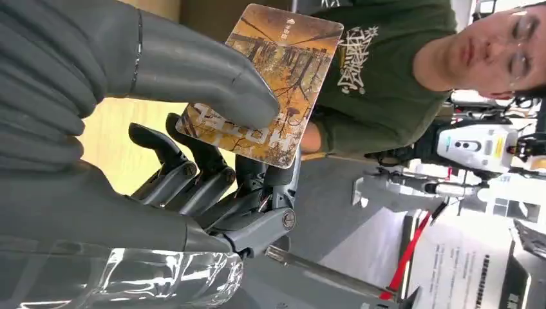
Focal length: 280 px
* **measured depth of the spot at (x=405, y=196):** 331.6 centimetres.
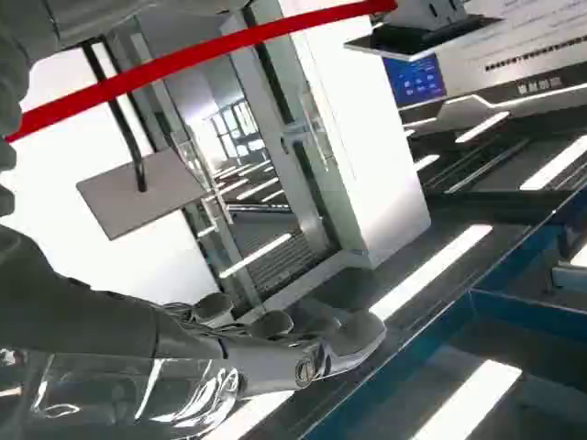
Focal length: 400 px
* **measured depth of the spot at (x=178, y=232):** 326.8 centimetres.
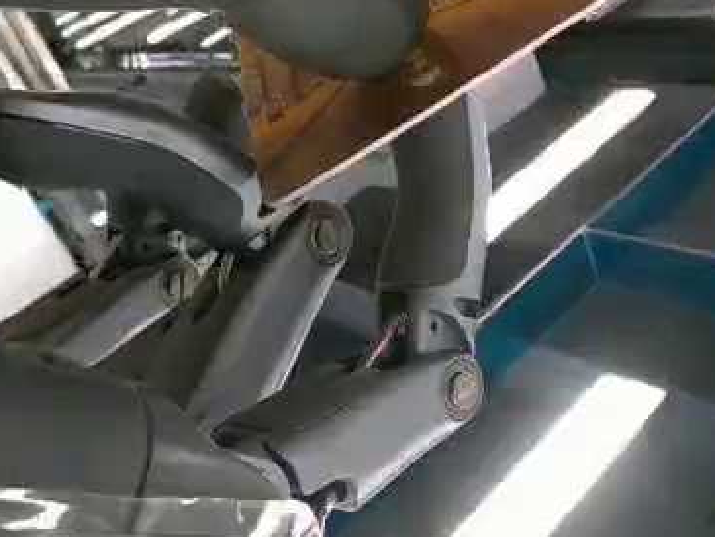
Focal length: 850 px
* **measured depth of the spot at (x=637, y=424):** 198.7 centimetres.
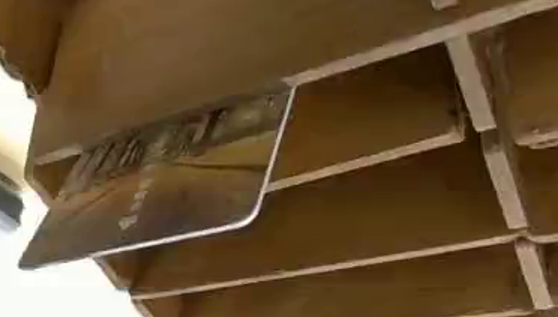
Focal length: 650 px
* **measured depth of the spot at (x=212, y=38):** 14.2 centimetres.
